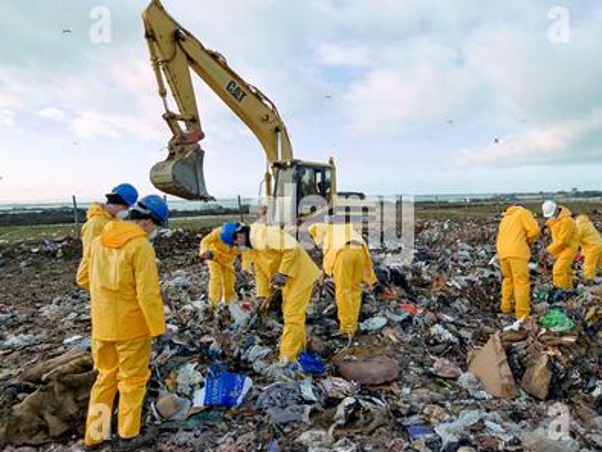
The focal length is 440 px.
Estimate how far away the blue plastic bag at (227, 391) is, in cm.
356.2
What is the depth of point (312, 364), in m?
4.062
